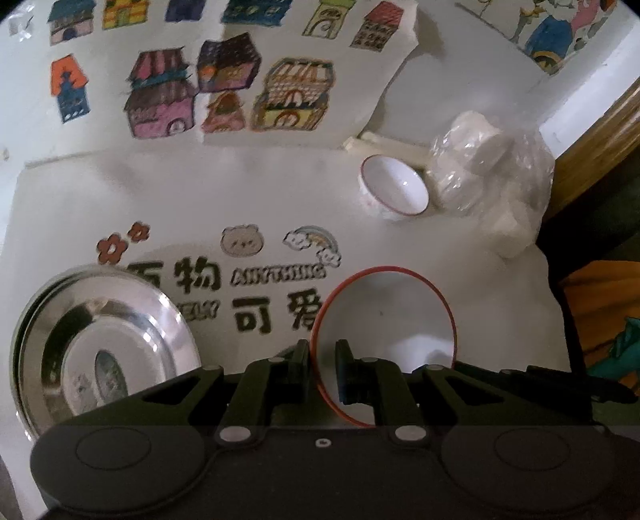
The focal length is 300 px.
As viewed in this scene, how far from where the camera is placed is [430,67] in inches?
10.81

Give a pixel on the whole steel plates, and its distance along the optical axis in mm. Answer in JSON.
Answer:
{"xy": [104, 339], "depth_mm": 189}

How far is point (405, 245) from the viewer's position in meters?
0.345

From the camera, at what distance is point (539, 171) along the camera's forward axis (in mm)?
307

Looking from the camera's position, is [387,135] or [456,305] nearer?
[456,305]

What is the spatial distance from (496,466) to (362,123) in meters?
0.379

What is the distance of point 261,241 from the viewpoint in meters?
0.284

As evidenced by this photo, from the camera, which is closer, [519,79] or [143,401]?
[143,401]

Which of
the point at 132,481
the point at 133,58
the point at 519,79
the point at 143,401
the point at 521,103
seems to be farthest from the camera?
the point at 521,103

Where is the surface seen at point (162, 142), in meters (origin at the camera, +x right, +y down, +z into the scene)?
(-0.185, -0.153, 0.283)

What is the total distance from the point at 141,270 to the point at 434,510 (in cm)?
27.0

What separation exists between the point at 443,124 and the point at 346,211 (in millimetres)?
214

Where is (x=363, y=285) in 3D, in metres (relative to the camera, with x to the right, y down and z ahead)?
(0.022, 0.006, 0.164)

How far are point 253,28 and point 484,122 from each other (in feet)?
0.894

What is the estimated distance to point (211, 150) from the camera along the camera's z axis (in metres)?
0.307

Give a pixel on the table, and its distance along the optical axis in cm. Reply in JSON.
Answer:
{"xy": [100, 192], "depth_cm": 24.0}

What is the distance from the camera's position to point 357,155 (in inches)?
14.66

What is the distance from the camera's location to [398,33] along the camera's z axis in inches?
8.88

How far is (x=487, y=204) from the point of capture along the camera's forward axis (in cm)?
36.9
